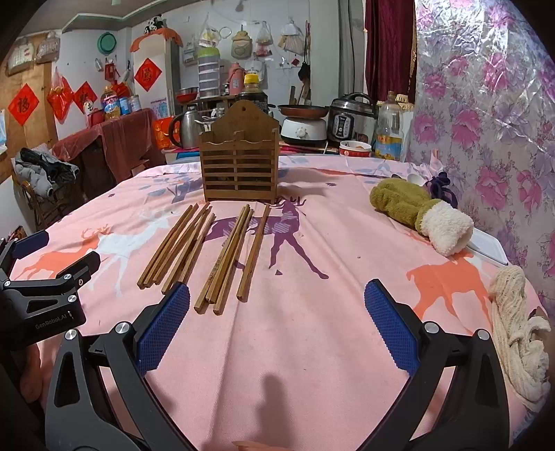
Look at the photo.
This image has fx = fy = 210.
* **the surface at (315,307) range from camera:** 18.5 centimeters
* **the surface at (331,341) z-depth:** 15.2 centimeters
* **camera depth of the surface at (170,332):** 8.0 centimeters
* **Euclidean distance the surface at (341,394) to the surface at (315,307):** 8.7 centimeters
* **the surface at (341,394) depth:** 10.9 centimeters
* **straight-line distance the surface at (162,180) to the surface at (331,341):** 59.7 centimeters
